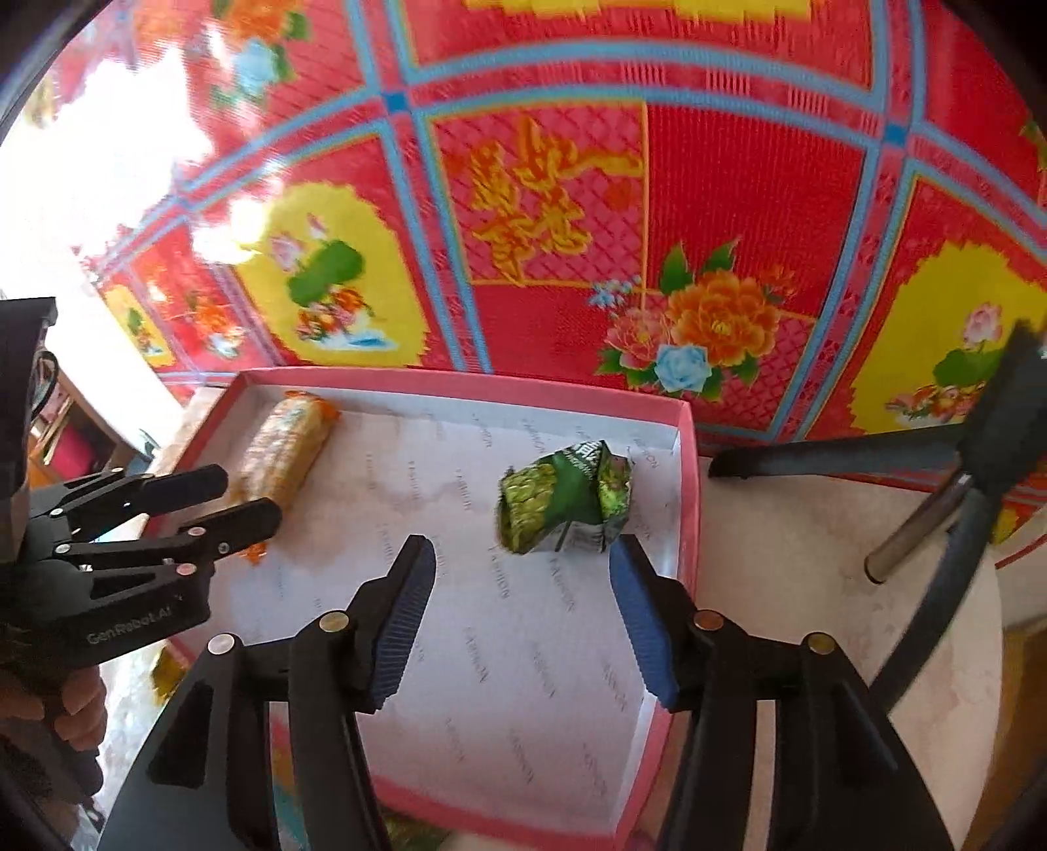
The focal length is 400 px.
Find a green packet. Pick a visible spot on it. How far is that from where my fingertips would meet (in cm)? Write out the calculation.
Where the fingertips would meet: pixel (528, 548), depth: about 12.9 cm
Green packet: pixel (568, 501), depth: about 13.7 cm
Forward = object depth - fingertip depth = 13.7 - 12.9 = 0.8 cm
Right of the fingertips: about 1.4 cm
Down from the fingertips: about -1.5 cm
Distance = sqrt(forward^2 + right^2 + down^2) = sqrt(0.8^2 + 1.4^2 + (-1.5)^2) = 2.2 cm
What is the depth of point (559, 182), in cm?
10.5
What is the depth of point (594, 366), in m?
0.162
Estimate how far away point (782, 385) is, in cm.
13.7
